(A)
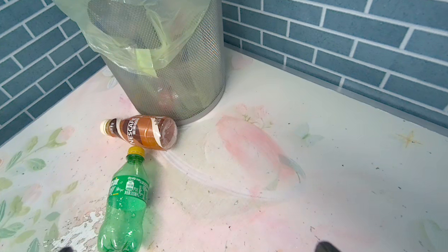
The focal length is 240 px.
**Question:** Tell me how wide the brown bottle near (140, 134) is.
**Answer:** about 5.4 centimeters

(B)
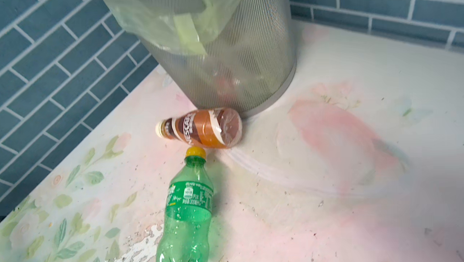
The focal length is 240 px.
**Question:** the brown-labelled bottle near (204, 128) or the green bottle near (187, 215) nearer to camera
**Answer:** the green bottle

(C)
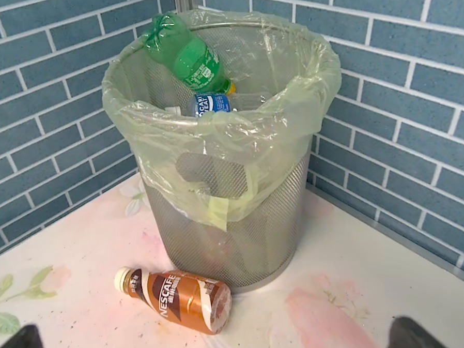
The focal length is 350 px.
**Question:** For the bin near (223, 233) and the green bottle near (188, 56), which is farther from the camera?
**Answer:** the green bottle

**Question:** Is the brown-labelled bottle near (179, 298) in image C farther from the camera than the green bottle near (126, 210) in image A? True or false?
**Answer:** true

